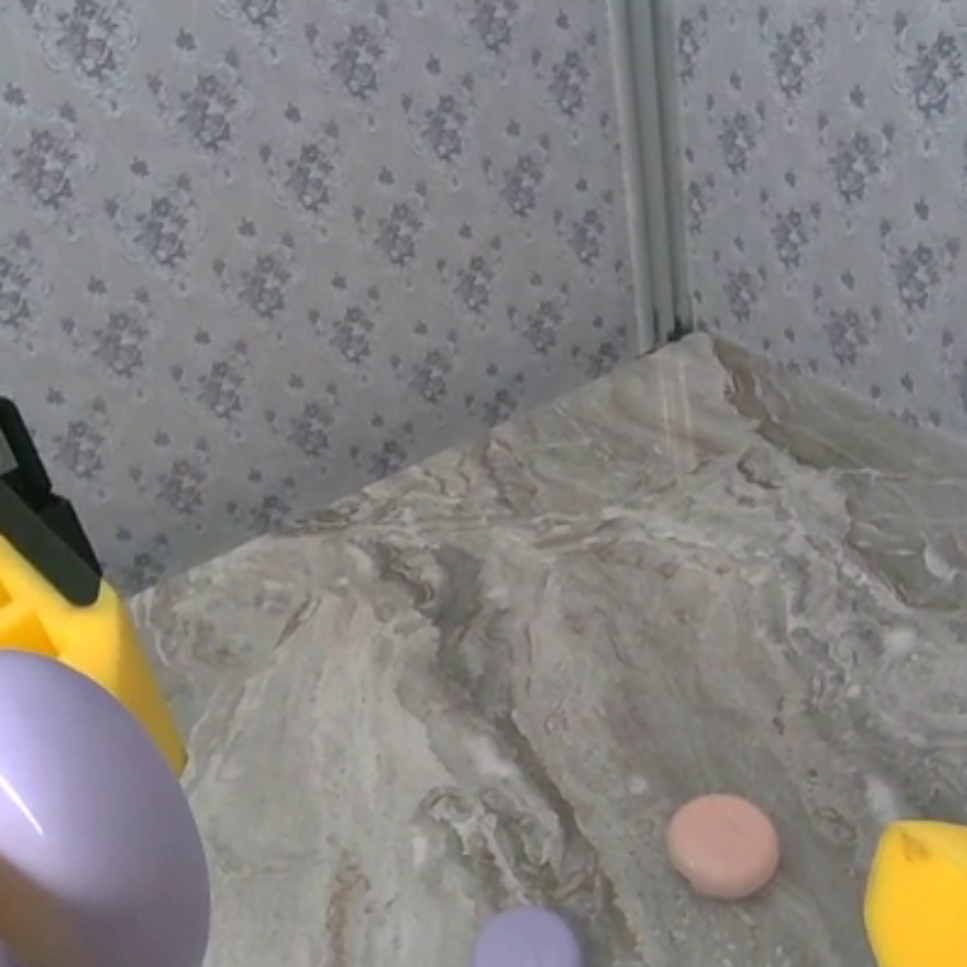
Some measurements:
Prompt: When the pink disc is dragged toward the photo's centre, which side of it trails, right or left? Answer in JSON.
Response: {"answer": "right"}

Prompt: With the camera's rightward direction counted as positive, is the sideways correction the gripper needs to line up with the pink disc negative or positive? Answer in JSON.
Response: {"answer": "positive"}

